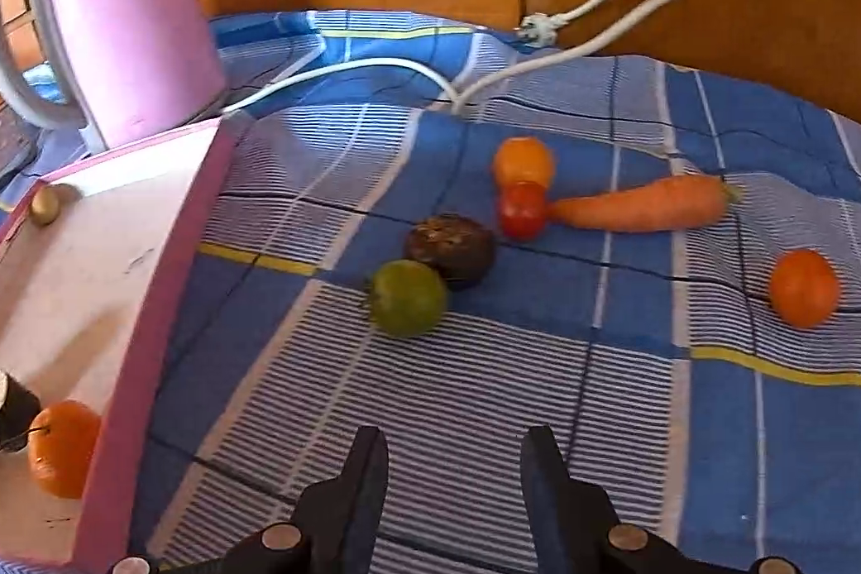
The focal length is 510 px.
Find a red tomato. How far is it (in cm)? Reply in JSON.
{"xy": [521, 207], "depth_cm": 24.7}
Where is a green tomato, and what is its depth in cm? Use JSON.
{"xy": [406, 292], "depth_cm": 20.1}
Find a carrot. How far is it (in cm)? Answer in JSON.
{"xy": [672, 203], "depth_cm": 24.5}
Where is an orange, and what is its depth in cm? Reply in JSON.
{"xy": [805, 289], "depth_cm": 19.5}
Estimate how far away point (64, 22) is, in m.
0.248
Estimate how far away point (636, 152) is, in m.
0.296
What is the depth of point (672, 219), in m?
0.248
